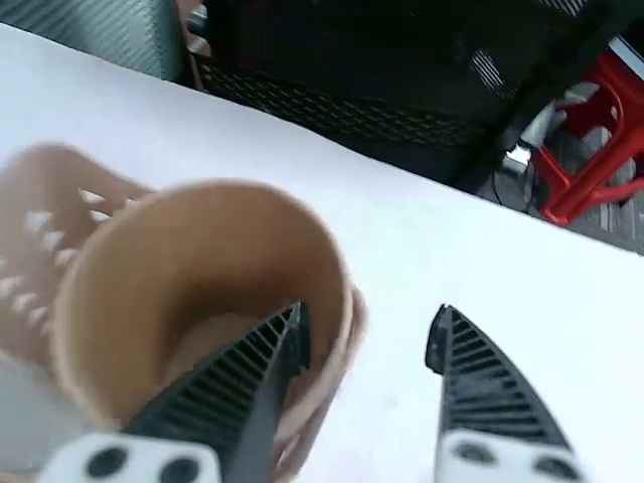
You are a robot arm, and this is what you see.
the point at column 499, row 89 camera range: 19.4 inches
the red stool near column 596, row 175 z-depth: 48.9 inches
range to the point at column 158, row 154: 14.8 inches
